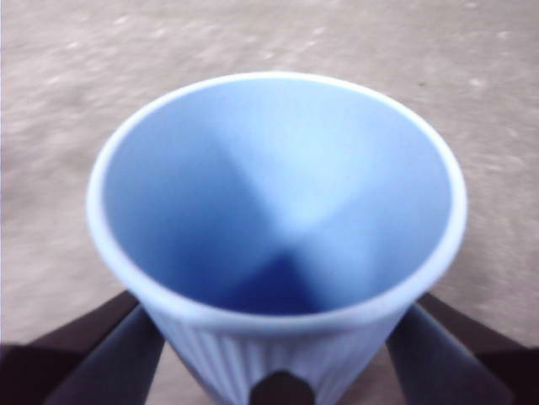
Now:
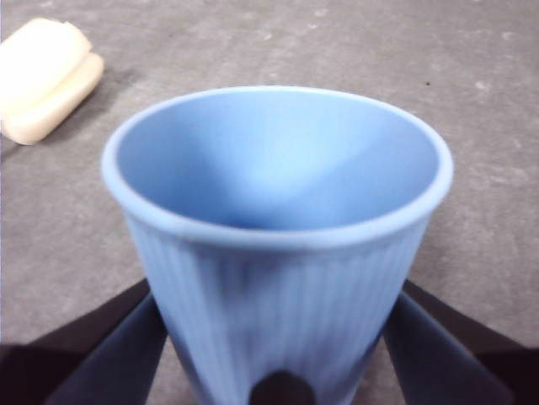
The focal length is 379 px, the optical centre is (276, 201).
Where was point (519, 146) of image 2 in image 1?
[514, 135]
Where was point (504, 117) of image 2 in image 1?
[499, 109]
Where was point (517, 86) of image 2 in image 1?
[513, 80]
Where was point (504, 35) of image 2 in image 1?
[499, 34]
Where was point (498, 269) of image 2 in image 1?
[491, 251]
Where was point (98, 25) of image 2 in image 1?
[115, 59]
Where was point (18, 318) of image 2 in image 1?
[32, 313]
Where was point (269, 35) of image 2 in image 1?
[271, 54]
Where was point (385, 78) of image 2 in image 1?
[380, 83]
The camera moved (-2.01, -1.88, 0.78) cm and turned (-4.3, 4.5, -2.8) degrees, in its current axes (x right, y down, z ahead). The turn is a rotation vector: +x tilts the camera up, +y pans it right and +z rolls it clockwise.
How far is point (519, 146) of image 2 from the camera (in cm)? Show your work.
Same point in image 1: (514, 135)
Lens distortion: small
Corrected for the turn = (514, 135) rotated by (4.3, -4.5, 2.8) degrees = (481, 120)
Parallax in x = 481 - 519 = -38 px
Pixels from centre = 481 - 276 = 205 px
Depth = (focal length * move right - pixels from centre * move ahead) / parallax = (379 * (-2.01) - 205 * 0.78) / (-38) = (-761.79 - 159.9) / (-38) = -921.69 / (-38) = 24.3 cm
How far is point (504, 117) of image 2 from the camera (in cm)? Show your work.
Same point in image 1: (499, 109)
Lens distortion: small
Corrected for the turn = (499, 109) rotated by (4.3, -4.5, 2.8) degrees = (469, 93)
Parallax in x = 469 - 504 = -35 px
Pixels from centre = 469 - 276 = 193 px
Depth = (focal length * move right - pixels from centre * move ahead) / parallax = (379 * (-2.01) - 193 * 0.78) / (-35) = (-761.79 - 150.54) / (-35) = -912.33 / (-35) = 26.1 cm
